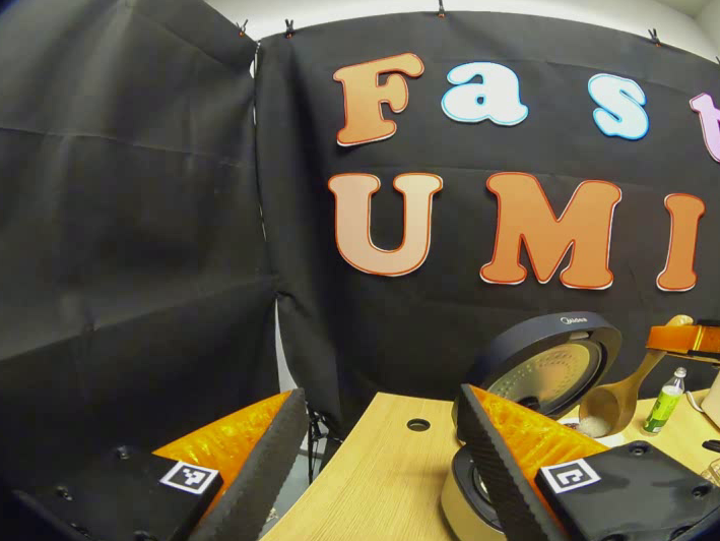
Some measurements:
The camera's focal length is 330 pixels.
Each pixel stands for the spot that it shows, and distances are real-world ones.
What's the as-the-crow-flies distance from pixel 248,364 to pixel 207,60? Estimated: 109.3 cm.
Which one is more in the foreground, pixel 460,490 or pixel 227,249? It's pixel 460,490.
Point to the cooker. 539,372
